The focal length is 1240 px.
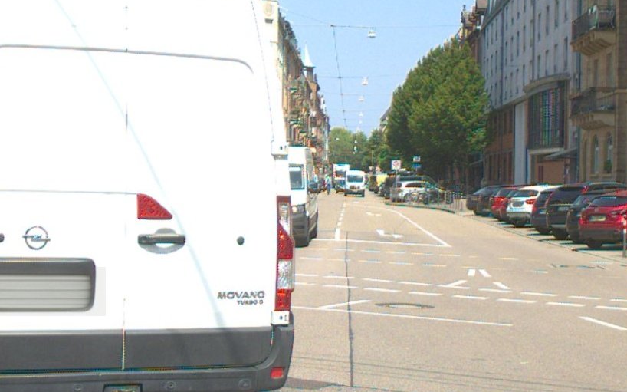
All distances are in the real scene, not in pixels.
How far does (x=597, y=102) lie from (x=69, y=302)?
58168mm

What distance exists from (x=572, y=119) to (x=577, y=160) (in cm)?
636

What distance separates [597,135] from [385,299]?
4710 centimetres

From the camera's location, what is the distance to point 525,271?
24.2 m

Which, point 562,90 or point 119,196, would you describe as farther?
point 562,90

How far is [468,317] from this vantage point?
14.8 metres

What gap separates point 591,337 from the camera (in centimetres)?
1301

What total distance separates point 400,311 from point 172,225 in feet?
29.9

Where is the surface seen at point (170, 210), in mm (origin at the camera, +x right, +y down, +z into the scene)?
(-739, 72, 6382)

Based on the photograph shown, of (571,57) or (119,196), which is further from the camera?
(571,57)

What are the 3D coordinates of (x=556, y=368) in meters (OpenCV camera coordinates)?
(2.04, 1.38, 10.56)

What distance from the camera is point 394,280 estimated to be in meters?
20.6

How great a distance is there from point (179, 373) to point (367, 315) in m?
8.48

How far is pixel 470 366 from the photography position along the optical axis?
10475mm

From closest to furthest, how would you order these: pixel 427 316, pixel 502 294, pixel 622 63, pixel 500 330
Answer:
pixel 500 330 → pixel 427 316 → pixel 502 294 → pixel 622 63

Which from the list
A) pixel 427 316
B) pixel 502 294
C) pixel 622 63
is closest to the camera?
pixel 427 316

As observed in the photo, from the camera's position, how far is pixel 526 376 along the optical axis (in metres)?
10.0

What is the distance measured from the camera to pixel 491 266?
25208 millimetres

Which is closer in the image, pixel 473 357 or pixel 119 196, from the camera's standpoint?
pixel 119 196

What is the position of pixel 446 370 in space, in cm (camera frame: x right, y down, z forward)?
(108, 136, 1019)

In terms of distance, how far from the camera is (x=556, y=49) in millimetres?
77558

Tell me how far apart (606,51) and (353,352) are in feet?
169

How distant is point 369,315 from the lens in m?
14.7
